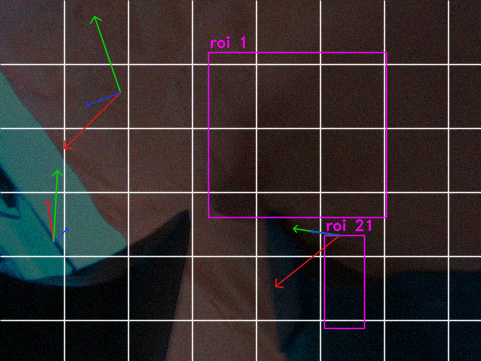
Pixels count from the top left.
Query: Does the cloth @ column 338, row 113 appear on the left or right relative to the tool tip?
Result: Right
